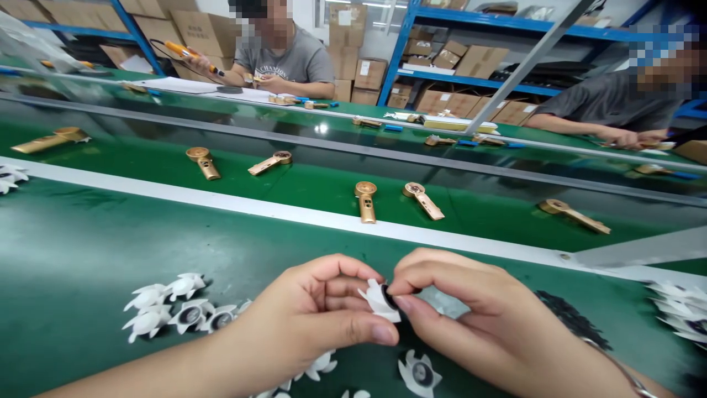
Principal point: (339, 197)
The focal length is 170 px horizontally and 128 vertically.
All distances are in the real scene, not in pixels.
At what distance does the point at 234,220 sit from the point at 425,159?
0.58m

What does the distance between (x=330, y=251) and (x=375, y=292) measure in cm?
14.5

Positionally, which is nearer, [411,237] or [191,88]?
[411,237]

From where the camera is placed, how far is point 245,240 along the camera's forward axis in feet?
0.86

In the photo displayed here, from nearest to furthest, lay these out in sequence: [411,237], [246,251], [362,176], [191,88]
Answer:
[246,251] < [411,237] < [362,176] < [191,88]

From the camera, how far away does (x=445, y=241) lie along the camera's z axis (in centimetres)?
27.6

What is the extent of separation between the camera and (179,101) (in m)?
0.75

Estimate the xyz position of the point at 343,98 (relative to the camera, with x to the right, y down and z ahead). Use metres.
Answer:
(0.050, -1.468, 1.922)

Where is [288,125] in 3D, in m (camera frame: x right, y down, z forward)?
(-0.356, -0.673, 1.211)

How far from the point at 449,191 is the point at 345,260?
1.281 ft

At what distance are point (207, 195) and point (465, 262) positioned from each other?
398 millimetres

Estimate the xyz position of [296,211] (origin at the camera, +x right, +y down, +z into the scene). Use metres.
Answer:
(-0.077, 0.034, 0.309)

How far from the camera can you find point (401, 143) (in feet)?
5.97

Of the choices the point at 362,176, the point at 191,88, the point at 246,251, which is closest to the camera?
the point at 246,251

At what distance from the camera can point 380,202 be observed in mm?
381

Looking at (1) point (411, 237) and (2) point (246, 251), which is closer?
(2) point (246, 251)

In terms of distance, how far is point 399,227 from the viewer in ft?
0.97

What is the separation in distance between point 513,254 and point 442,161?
0.41 meters

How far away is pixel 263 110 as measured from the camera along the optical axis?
84.8cm

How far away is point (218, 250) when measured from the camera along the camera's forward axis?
249mm

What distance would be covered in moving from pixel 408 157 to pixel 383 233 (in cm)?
41.6

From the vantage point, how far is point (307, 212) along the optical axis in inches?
12.28
